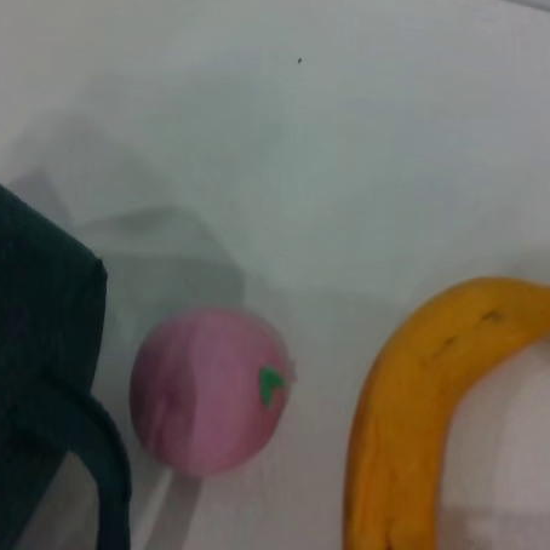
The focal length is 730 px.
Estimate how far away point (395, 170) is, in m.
0.338
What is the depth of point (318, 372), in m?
0.307
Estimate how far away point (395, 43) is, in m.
0.368
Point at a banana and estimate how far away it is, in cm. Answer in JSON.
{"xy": [479, 322], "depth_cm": 27.0}
